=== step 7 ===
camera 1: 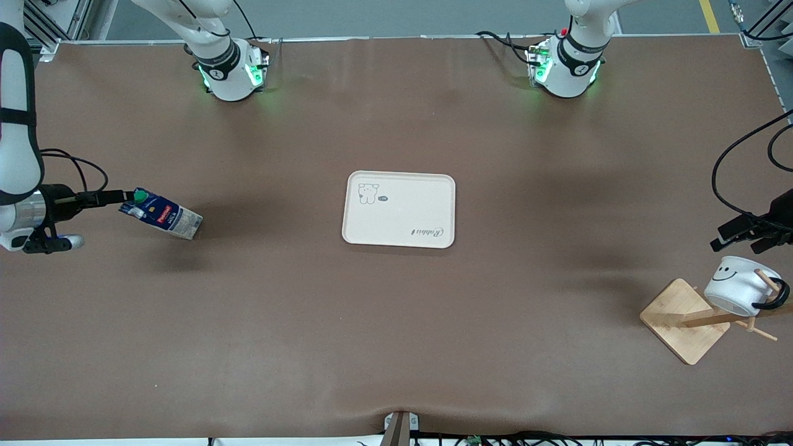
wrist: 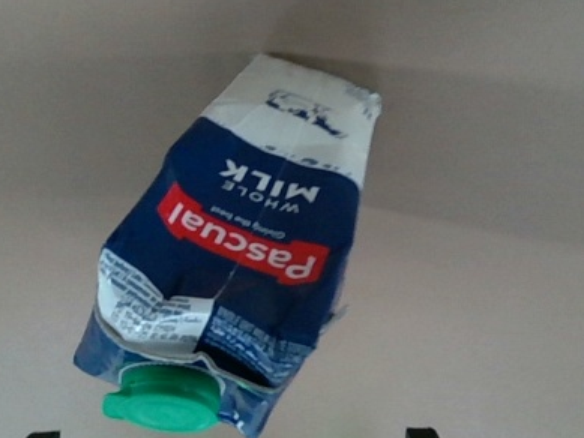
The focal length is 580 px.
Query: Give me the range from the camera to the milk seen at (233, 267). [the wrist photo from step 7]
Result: roughly 6.7 inches
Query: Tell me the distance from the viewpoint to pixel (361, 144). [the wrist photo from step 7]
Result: roughly 10.3 inches
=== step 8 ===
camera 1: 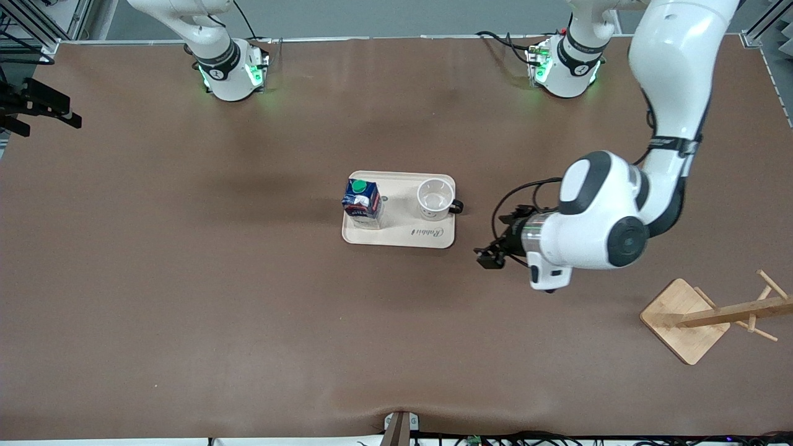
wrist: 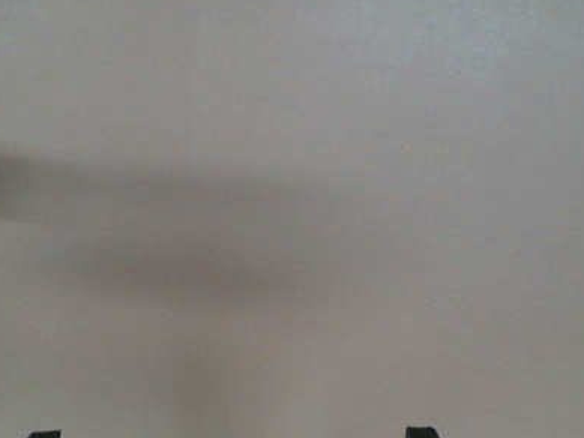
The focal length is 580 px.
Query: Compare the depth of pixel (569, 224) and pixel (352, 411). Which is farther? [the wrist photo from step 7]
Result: pixel (352, 411)
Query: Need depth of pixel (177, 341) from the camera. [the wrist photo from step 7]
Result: roughly 6.3 inches
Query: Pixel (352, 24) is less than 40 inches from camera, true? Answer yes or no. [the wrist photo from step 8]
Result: yes
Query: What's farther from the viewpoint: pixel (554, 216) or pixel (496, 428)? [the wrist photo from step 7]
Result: pixel (496, 428)
